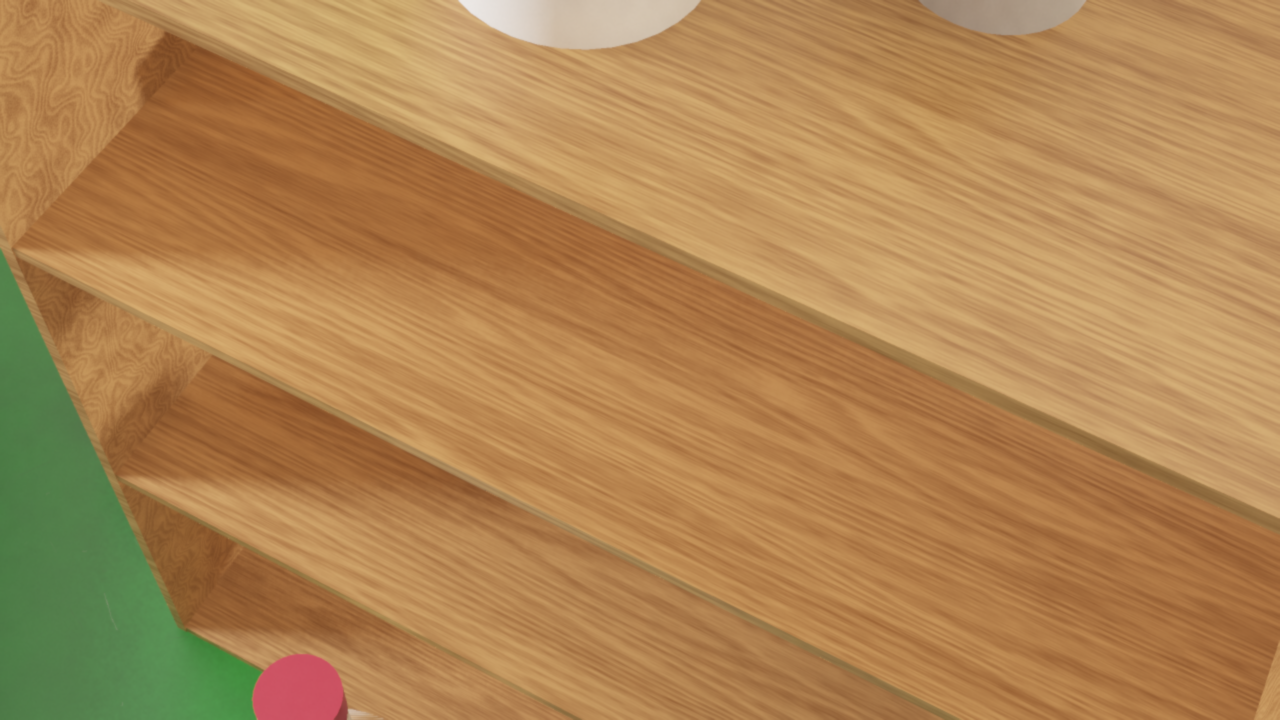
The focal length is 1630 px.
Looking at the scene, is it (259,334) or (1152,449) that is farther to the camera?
(259,334)

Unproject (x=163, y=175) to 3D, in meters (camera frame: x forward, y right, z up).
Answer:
(0.604, -0.177, 0.068)

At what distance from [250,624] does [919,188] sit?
579mm

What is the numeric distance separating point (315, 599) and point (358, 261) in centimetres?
34.7

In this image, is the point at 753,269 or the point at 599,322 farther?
the point at 599,322

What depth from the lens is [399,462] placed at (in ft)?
2.42

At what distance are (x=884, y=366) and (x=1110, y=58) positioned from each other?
17.3 centimetres

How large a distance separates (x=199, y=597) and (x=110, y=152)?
335 millimetres

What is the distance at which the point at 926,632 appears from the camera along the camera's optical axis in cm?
52.2

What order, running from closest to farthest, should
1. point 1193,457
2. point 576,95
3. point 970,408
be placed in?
point 1193,457, point 576,95, point 970,408

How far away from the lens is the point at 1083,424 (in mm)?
366

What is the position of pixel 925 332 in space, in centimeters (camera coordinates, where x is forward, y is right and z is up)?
(37.7, 6.6, 0.6)

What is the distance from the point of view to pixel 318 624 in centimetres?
87.6

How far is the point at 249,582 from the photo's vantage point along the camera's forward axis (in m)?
0.89

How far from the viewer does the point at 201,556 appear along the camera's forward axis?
85.1 centimetres

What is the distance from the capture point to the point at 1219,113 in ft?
1.37

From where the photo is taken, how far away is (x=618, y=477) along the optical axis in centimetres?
54.6

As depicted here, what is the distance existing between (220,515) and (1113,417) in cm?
46.0

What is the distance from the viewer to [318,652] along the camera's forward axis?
2.845 feet

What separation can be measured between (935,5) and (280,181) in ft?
0.91

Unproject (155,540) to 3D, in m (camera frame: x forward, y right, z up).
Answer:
(0.793, -0.236, -0.088)

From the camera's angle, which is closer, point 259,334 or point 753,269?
point 753,269

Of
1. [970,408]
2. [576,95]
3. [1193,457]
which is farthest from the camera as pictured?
[970,408]
